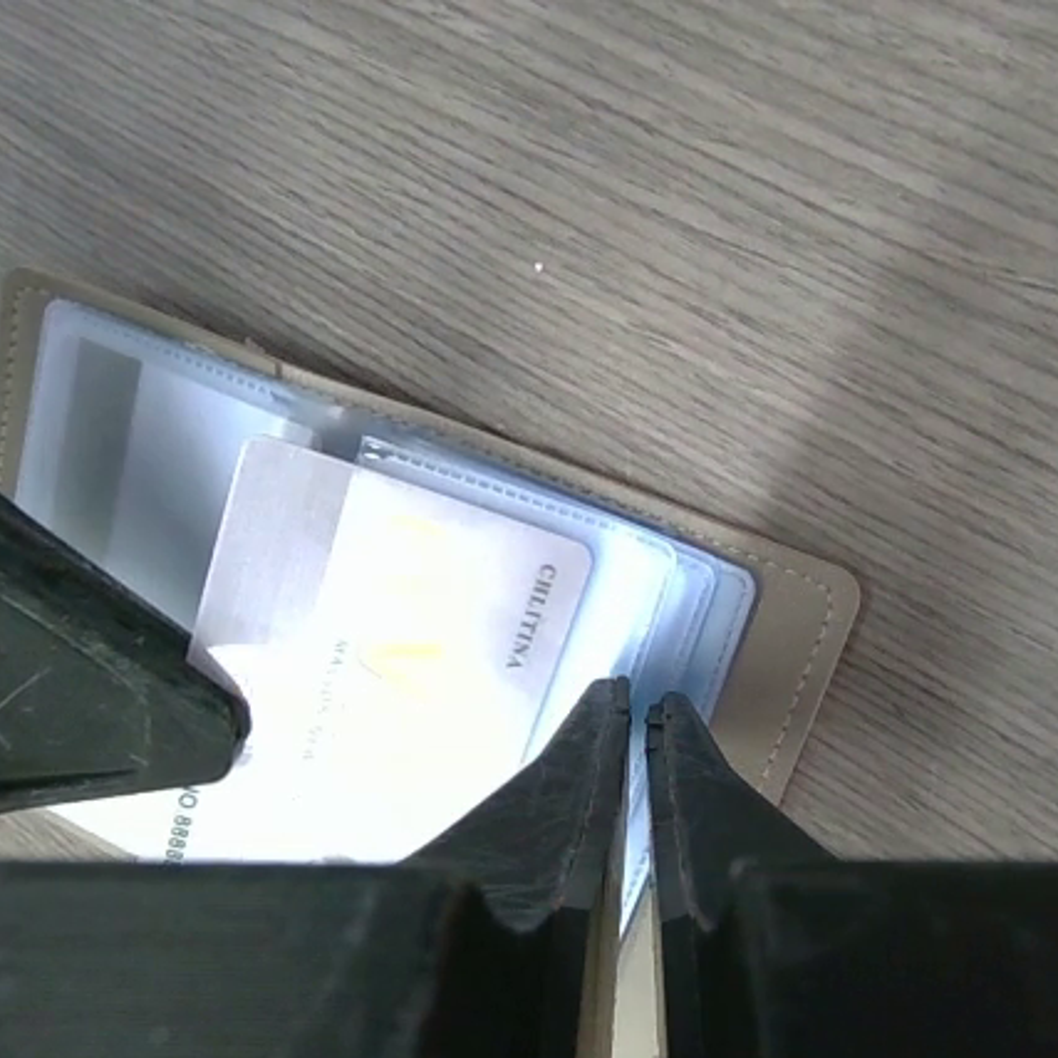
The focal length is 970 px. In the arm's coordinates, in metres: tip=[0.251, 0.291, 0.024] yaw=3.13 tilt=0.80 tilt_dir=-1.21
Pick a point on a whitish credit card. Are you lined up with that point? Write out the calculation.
Whitish credit card: at (427, 633)
Where the gripper would land if it went straight down: (635, 710)
Gap right in the image ≈ -0.033 m
Gap up in the image ≈ 0.011 m
Image right, in the arm's axes = (cos(yaw), sin(yaw)) = (cos(3.13), sin(3.13)) = (-1.000, 0.012)
Image up, in the arm's axes = (-sin(yaw), cos(yaw)) = (-0.012, -1.000)
Move = gap right × image right + gap up × image up = -0.033 × (-1.000, 0.012) + 0.011 × (-0.012, -1.000) = (0.033, -0.011) m
Target = tip + move = (0.251, 0.291) + (0.033, -0.011) = (0.284, 0.280) m
Length of the move = √(0.033² + (-0.011)²) = 0.035 m
Lined up (within 0.02 m)? 0.035 ≥ 0.02, so no
